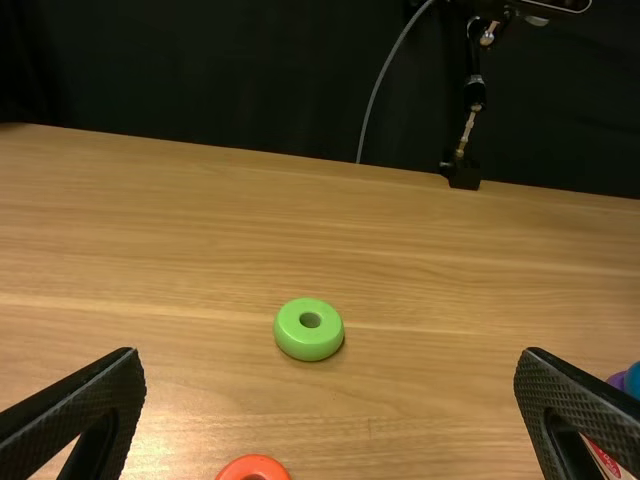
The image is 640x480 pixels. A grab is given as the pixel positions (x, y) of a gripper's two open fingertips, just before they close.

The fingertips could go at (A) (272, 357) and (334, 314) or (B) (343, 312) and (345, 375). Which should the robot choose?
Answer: A

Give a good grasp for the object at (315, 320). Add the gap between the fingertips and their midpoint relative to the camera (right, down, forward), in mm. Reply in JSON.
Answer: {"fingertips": [[259, 327], [355, 344]], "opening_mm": 74, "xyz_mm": [-12, 74, 296]}

